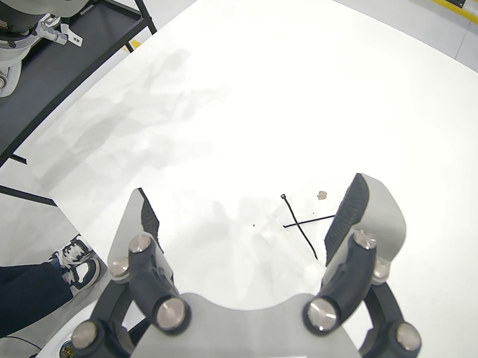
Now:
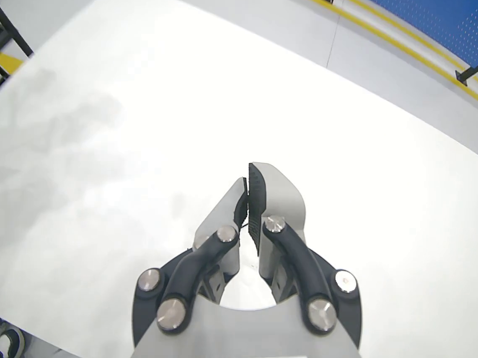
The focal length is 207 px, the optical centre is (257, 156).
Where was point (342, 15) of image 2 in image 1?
[473, 21]
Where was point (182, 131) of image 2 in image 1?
[274, 109]
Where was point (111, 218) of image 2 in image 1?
[195, 175]
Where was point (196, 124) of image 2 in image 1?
[289, 105]
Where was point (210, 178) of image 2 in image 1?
[293, 161]
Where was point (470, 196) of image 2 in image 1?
out of view
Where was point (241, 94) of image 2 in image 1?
[343, 81]
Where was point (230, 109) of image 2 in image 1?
[328, 94]
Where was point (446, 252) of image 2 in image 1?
out of view
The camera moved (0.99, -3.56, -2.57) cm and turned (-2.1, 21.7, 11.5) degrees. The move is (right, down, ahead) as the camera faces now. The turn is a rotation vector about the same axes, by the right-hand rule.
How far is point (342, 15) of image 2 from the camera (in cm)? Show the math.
In image 1: (473, 21)
Lens distortion: too large to triangulate
Estimated depth ≈ 161.6 cm
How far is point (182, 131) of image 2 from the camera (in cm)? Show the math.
In image 1: (274, 109)
Lens distortion: small
Without the rotation = (274, 109) rotated by (2.1, -21.7, -11.5) degrees = (183, 104)
Parallax in y = 104 - 131 = -27 px
Pixels from centre = 104 - 156 = -52 px
Depth = (focal length × move down - pixels from centre × move ahead) / parallax = (207 × (-3.56) - (-52) × (-2.57)) / (-27) = (-736.92 - 133.64) / (-27) = -870.56 / (-27) = 32.2 cm
